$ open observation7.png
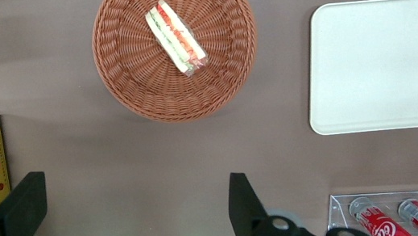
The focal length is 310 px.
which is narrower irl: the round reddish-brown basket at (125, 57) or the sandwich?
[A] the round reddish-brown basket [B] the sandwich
B
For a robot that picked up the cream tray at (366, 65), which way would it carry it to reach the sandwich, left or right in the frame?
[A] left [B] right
A
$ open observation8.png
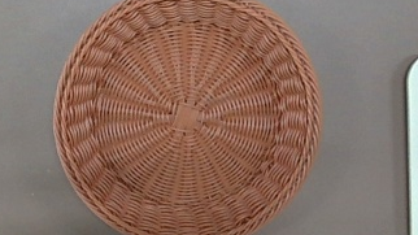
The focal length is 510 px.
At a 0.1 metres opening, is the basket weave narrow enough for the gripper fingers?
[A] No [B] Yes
A
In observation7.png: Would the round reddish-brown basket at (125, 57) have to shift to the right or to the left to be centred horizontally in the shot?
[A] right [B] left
A
